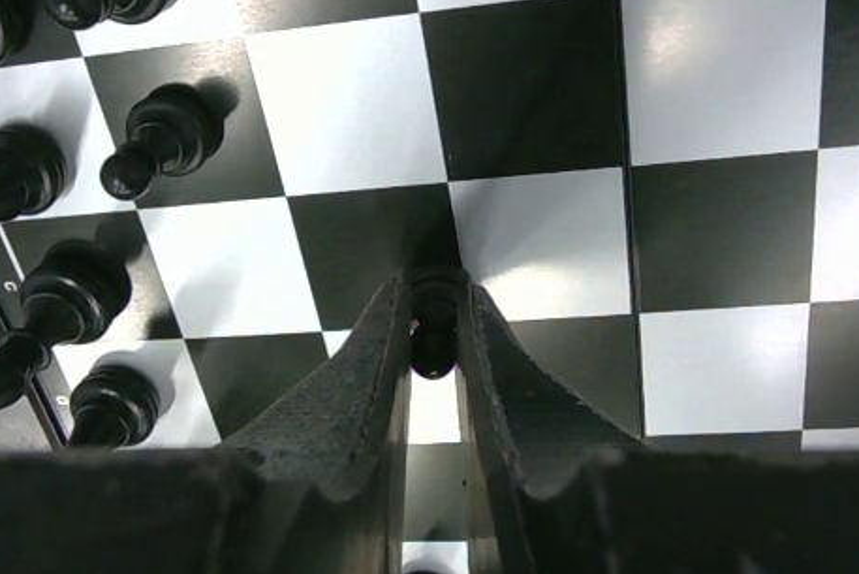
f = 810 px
1. What's the actual width across the small black pawn seen at x=173, y=121, in cm?
1.5
2. the depth at the small black pawn seen at x=173, y=121, in cm?
14.5
3. Find the depth of the black-and-white checked chessboard. [cm]
13.3
